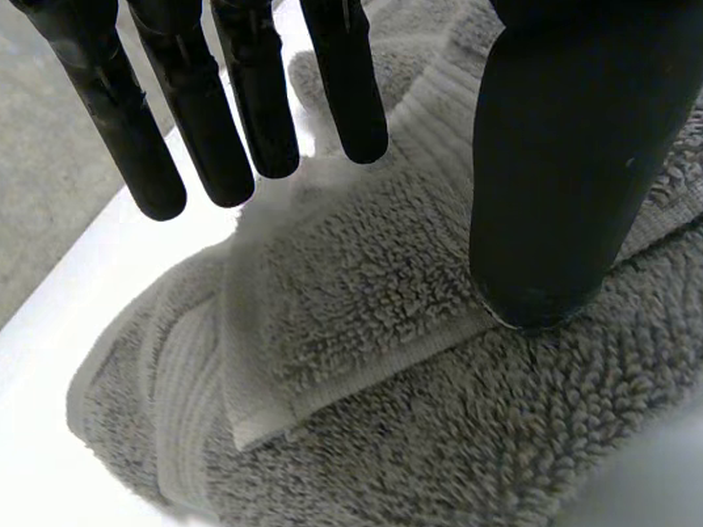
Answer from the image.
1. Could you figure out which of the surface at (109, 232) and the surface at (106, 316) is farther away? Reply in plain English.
Farther: the surface at (109, 232)
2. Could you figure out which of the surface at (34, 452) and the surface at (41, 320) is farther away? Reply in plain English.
Farther: the surface at (41, 320)
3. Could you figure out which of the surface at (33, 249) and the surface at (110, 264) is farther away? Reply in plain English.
Farther: the surface at (33, 249)
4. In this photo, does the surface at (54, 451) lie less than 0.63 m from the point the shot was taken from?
yes
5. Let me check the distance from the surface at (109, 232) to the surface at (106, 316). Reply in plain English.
About 0.152 m apart.
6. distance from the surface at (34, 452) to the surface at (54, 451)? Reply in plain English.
It's about 0.025 m.
